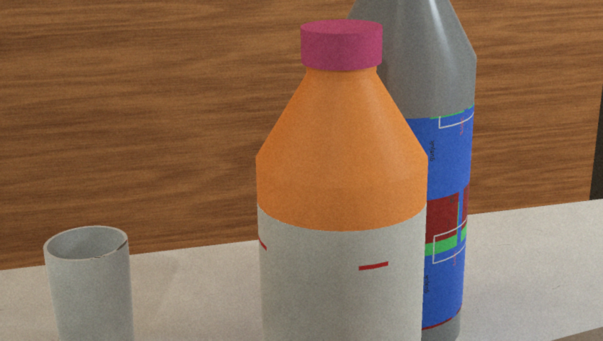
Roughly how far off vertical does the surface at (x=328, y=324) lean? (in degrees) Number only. 0
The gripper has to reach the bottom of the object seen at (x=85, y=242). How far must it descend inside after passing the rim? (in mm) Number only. 58
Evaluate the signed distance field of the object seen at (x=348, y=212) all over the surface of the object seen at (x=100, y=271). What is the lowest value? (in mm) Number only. 72
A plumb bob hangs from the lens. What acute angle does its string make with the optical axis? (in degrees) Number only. 70
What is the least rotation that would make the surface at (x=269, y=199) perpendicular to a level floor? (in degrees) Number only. 0
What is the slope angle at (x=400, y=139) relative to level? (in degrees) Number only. 58
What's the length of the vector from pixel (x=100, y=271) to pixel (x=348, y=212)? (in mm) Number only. 134
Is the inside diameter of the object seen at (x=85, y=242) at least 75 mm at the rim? No
